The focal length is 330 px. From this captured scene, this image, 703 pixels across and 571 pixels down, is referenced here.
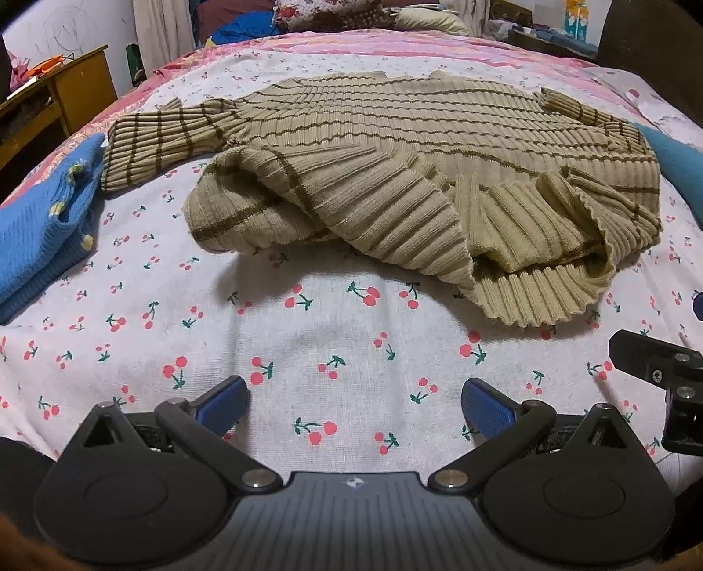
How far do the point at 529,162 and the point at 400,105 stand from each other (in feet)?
0.544

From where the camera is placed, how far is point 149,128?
241 mm

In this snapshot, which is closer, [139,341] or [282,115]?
[139,341]

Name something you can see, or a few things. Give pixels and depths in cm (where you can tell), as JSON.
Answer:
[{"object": "blue knit garment", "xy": [44, 220]}, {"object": "cherry-print bed sheet", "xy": [308, 343], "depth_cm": 15.8}]

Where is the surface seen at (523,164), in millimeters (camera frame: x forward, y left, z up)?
(203, -125, 104)

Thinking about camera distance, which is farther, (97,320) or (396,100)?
(396,100)

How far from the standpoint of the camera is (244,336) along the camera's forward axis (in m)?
0.159

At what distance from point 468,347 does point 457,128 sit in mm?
222

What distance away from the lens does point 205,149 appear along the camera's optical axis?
256 mm

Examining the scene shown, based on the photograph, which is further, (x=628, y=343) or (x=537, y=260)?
(x=537, y=260)

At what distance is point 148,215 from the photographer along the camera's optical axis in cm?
22.5

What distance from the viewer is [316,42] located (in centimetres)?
66.2

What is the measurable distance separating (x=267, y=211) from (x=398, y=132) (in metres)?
0.172

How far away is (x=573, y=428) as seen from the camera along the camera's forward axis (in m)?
0.078

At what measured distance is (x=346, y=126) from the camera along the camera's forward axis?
0.256 meters

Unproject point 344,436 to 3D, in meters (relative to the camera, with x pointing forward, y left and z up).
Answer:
(0.134, 0.004, -0.057)

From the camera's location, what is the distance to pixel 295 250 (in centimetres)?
18.9

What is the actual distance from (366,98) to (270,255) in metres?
0.245
